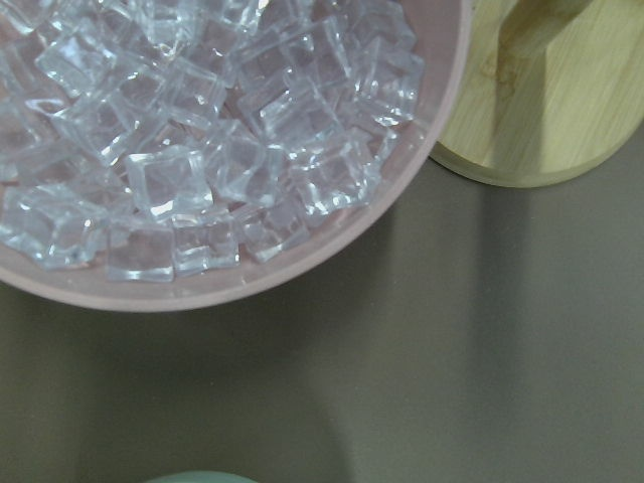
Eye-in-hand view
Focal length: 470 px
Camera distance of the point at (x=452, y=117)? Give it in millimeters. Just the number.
238
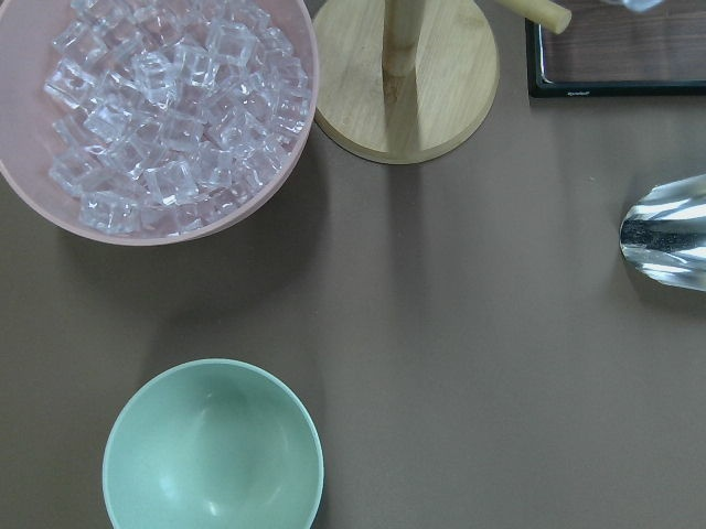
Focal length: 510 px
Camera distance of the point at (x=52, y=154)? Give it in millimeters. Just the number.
330
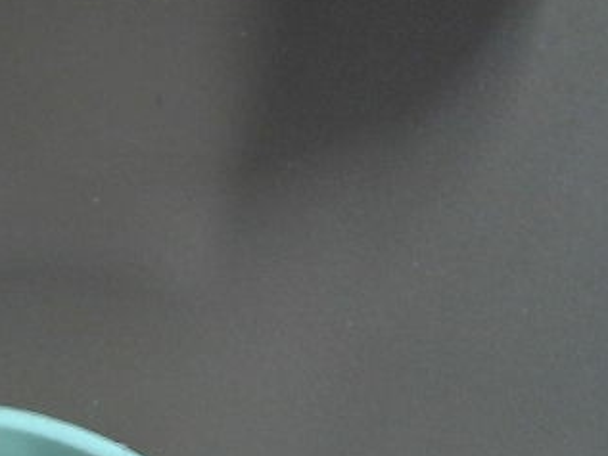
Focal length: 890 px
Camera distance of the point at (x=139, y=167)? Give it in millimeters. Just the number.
194
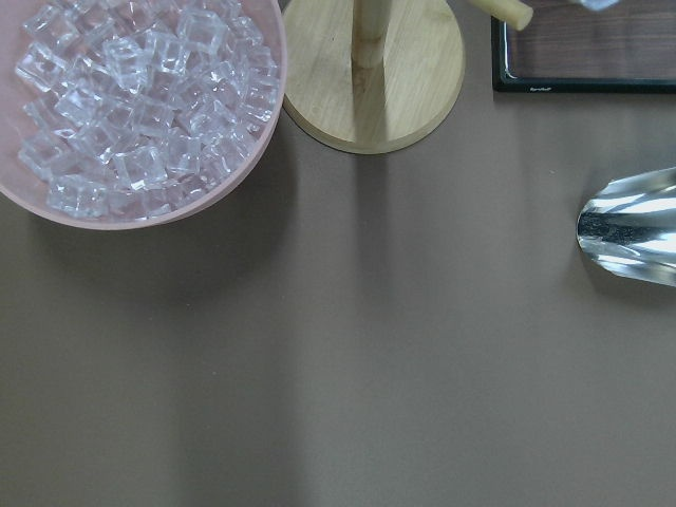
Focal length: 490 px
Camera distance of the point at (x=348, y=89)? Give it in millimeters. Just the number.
376
